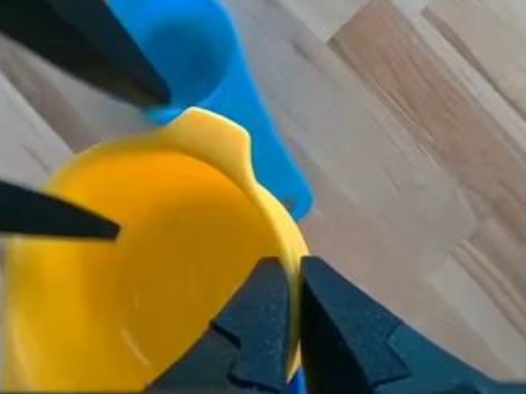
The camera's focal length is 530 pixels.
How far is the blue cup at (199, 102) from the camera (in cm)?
24.5
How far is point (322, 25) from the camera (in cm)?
26.7
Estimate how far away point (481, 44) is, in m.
0.260
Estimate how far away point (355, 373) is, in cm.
6.5
